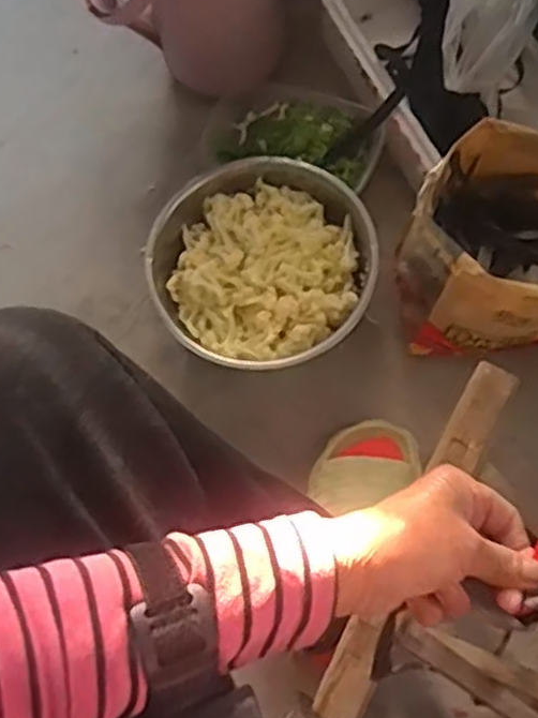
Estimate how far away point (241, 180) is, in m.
0.834
